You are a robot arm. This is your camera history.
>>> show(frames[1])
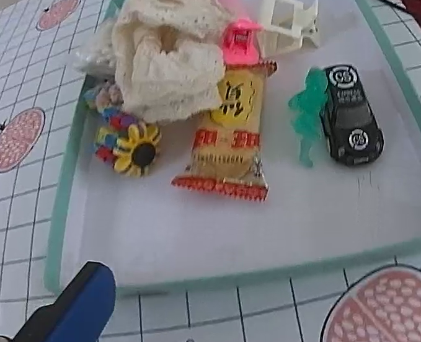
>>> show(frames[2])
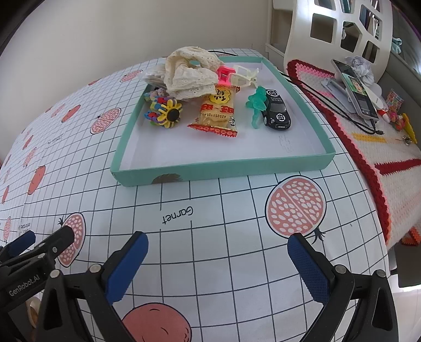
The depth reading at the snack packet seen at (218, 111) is 7.4 inches.
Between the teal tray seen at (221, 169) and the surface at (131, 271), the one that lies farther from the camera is the teal tray seen at (221, 169).
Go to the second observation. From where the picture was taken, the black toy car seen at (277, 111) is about 7.4 inches away.
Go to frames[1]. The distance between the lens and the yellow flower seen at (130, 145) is 9.2 inches.
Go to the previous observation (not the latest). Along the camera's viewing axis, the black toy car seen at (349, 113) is 8.3 inches out.
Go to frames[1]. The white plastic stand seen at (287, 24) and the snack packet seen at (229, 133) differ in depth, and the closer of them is the snack packet.
